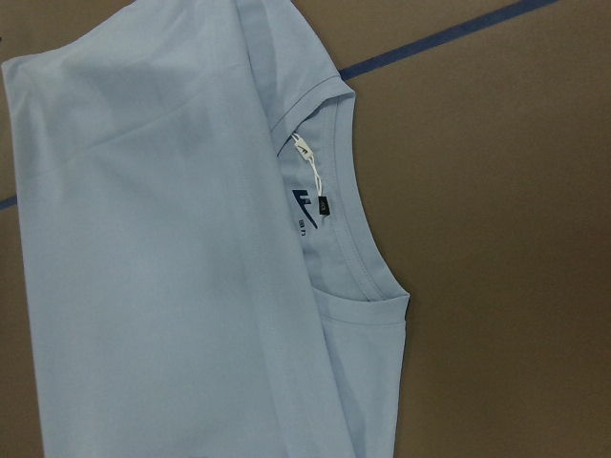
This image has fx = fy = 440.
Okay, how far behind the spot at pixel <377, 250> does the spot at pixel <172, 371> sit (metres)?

By about 0.050 meters.

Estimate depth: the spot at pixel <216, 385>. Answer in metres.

It's 0.350 meters away.

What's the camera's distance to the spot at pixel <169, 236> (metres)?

It's 0.385 meters away.

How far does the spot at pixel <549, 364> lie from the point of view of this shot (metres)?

Roughly 0.273 meters.

